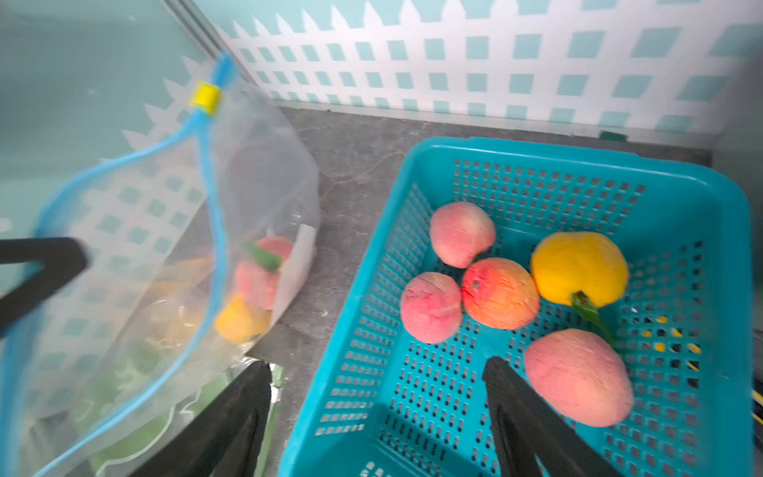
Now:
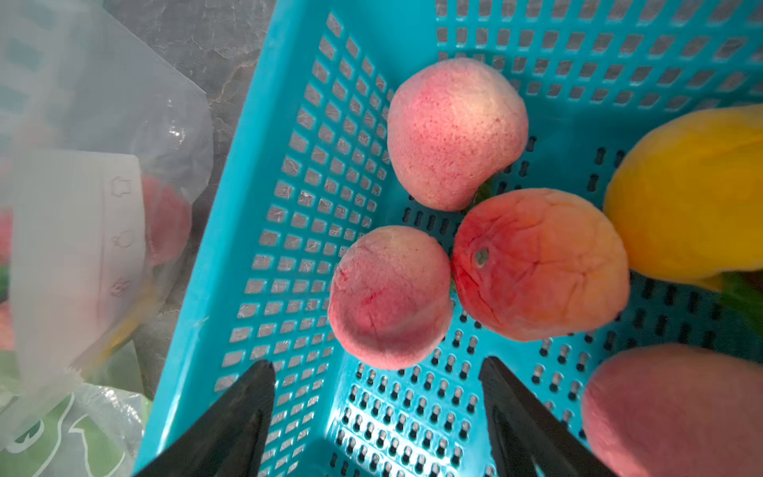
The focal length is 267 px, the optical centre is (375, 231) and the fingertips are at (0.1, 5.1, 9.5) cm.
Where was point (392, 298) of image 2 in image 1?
[437, 298]
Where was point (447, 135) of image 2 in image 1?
[459, 232]
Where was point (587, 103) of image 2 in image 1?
[524, 223]
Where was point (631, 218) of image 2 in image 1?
[538, 273]
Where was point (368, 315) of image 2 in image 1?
[426, 303]
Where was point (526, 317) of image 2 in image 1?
[495, 311]
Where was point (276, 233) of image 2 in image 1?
[385, 266]
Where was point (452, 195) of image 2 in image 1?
[461, 258]
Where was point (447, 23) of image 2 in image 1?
[458, 186]
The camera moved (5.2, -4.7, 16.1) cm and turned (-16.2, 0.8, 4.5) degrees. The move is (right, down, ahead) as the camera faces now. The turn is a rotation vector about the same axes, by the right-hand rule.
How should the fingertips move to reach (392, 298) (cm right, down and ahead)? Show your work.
In image 1: (437, 298)
Lens distortion: small
Without the rotation = (437, 298) rotated by (16.2, -0.8, -4.5) degrees = (433, 216)
Shift in y = 216 - 298 = -82 px
Pixels from centre = 216 - 231 = -15 px
Depth = (focal length * move down - pixels from centre * move ahead) / shift = (267 * (-4.7) - (-15) * 16.1) / (-82) = (-1254.9 - (-241.5)) / (-82) = -1013.4 / (-82) = 12.4 cm
Right of the camera ≈ 0.8 cm
Down from the camera ≈ 2.9 cm
Offset = (right, down, depth) - fingertips = (0.8, 2.9, 12.4) - (0.1, 5.1, 9.5) = (0.7, -2.2, 2.9) cm
If I closed now, would that point be between the fingertips? no
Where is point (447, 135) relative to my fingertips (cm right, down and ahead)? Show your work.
In image 1: (459, 232)
Lens distortion: small, but non-square pixels can throw off triangulation
Depth by eye ≈ 12.5 cm
Right of the camera ≈ 3.4 cm
Down from the camera ≈ -4.2 cm
Offset = (right, down, depth) - fingertips = (3.4, -4.2, 12.5) - (0.1, 5.1, 9.5) = (3.3, -9.3, 3.0) cm
If I closed now, would that point be between the fingertips? no
